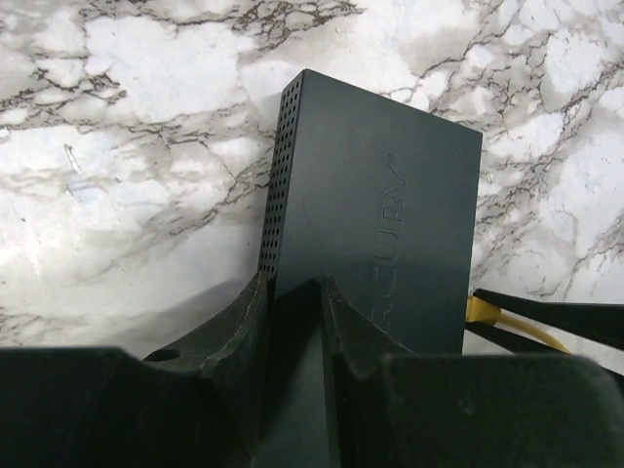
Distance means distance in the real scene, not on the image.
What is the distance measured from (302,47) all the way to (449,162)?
0.288 ft

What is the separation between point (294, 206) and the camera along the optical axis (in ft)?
0.483

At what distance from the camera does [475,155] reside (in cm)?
18.8

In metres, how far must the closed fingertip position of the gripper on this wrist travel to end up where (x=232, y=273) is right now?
0.032

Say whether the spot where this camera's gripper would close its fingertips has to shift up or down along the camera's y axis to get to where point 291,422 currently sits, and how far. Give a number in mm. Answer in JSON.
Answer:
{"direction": "down", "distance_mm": 55}

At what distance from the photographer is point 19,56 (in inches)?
5.20

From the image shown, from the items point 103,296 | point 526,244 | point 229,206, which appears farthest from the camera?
point 526,244

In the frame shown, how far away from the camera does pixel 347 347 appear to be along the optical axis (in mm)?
80

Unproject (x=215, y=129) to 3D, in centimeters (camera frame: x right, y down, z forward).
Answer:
(-4.1, -4.6, 16.0)

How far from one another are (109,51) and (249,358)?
0.128m

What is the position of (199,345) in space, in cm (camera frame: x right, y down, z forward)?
(-2.4, 2.3, 8.1)

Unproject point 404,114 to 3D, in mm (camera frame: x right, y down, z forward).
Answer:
(39, -55, 168)

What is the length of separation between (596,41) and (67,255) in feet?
1.174

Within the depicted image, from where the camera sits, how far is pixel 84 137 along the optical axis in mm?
140

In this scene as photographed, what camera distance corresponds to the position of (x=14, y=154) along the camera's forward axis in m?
0.131

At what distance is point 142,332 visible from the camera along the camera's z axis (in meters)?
0.147

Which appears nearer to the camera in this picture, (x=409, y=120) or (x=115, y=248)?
(x=115, y=248)

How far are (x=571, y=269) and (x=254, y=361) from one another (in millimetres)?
246

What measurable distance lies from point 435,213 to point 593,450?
156mm

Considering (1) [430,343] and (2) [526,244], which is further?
(2) [526,244]

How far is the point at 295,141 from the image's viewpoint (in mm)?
147

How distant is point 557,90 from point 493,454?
297 mm

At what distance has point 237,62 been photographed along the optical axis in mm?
164

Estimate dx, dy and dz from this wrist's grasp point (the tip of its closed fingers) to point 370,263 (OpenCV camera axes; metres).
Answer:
(0.030, -0.008, 0.014)

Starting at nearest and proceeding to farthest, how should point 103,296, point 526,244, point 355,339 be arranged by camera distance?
point 355,339
point 103,296
point 526,244

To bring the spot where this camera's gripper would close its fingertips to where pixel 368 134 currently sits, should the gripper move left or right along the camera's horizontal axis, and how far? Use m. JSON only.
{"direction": "right", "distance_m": 0.029}

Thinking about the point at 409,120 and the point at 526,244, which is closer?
the point at 409,120
